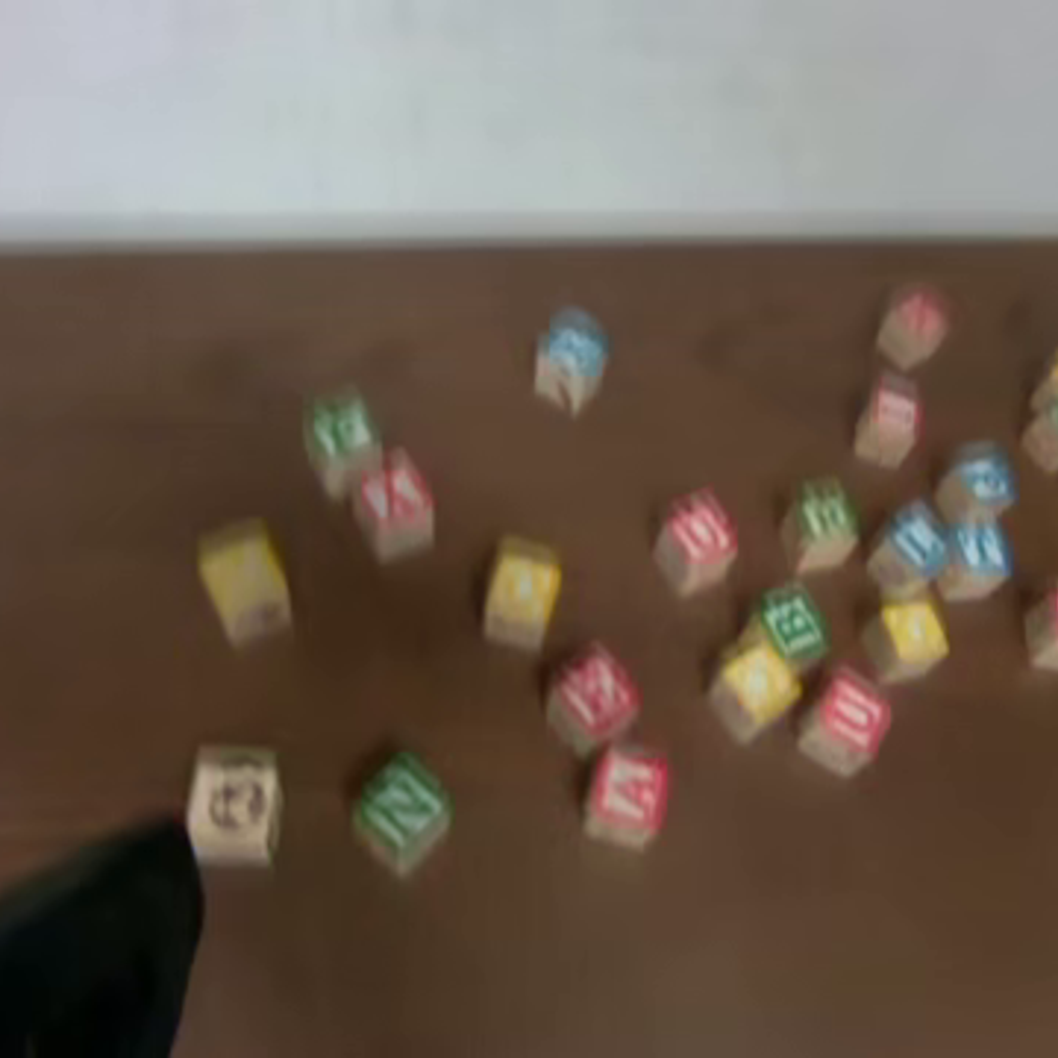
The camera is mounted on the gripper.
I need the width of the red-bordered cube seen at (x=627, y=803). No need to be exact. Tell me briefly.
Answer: 3 centimeters, roughly.
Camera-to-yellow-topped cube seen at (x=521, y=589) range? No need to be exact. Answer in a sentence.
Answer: The camera is 45 centimeters from the yellow-topped cube seen at (x=521, y=589).
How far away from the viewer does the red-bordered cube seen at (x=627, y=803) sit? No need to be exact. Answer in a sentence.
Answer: It's roughly 41 centimeters from the lens.
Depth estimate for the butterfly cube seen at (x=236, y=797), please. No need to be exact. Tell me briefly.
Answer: 38 centimeters from the camera.
